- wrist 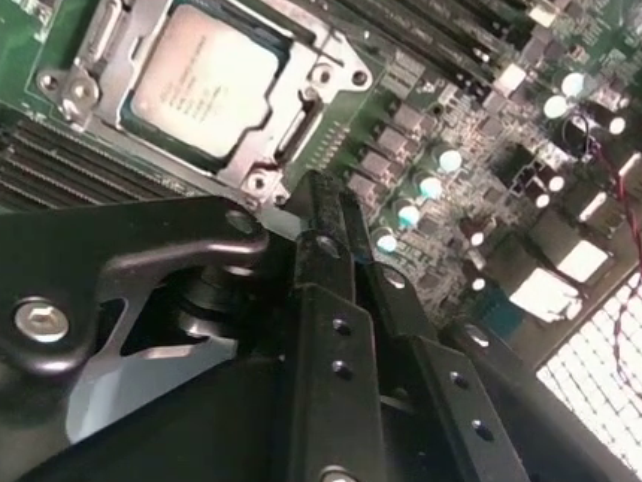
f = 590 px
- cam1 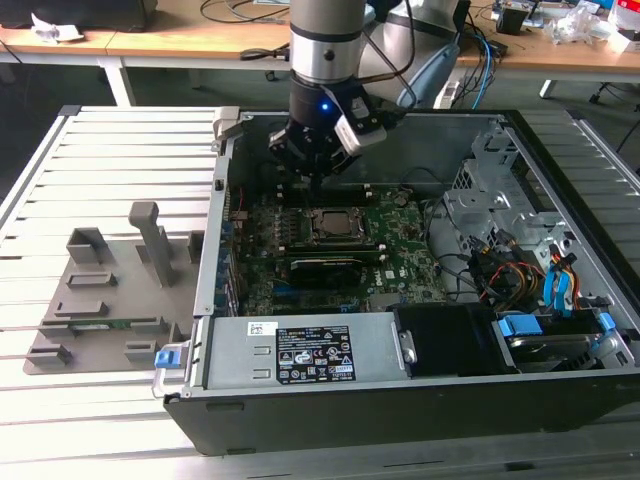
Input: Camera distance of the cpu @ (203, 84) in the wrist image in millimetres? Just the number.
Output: 203
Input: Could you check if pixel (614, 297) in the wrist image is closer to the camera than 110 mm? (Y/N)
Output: N.
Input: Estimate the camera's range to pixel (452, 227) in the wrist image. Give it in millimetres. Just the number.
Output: 250
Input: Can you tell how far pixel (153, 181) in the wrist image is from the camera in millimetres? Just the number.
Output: 226
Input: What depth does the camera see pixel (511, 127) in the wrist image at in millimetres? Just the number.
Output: 231
